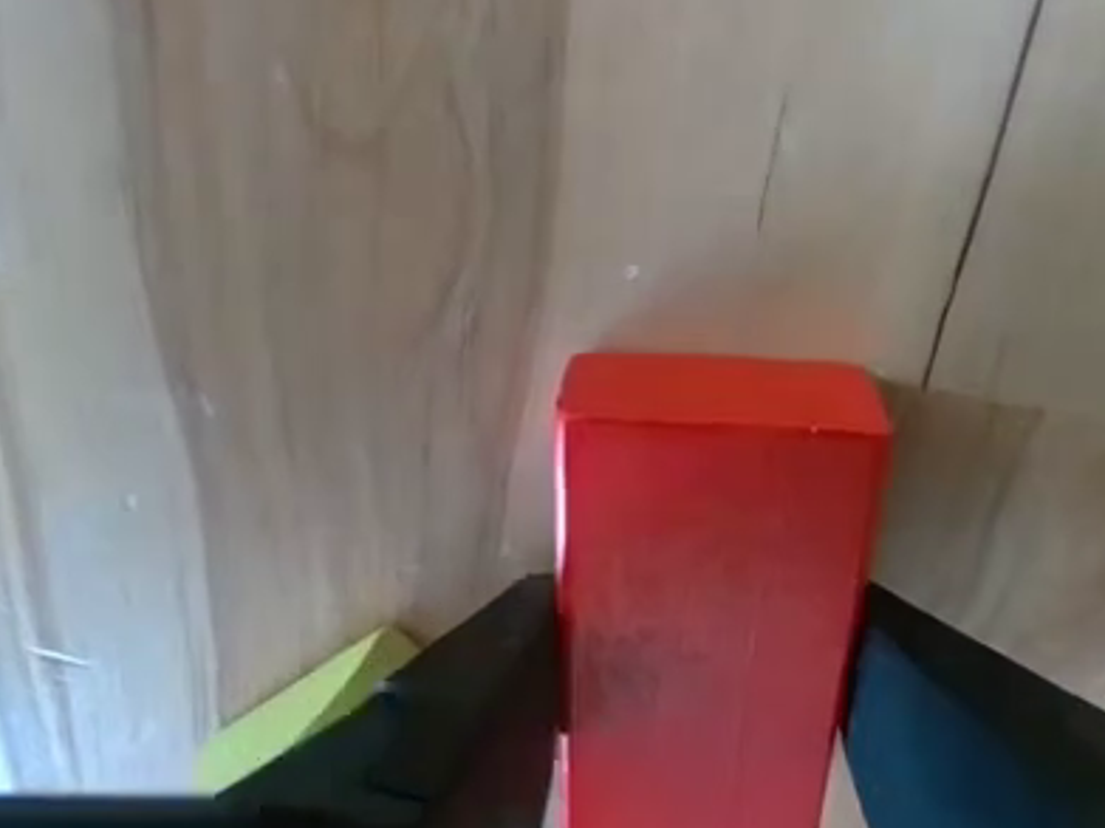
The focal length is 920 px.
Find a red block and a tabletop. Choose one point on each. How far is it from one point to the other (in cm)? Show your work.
Red block: pixel (713, 634), depth ≈ 9.2 cm
Tabletop: pixel (284, 284), depth ≈ 9.3 cm
Offset in the image plane ≈ 5.6 cm
Depth offset = 9.3 − 9.2 = 0.1 cm
Total distance = √(offset in the image plane² + depth offset²) = √(5.6² + 0.1²) = 5.6 cm
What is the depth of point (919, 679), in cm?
7.9
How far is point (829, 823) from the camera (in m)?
0.125
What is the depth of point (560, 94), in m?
0.082
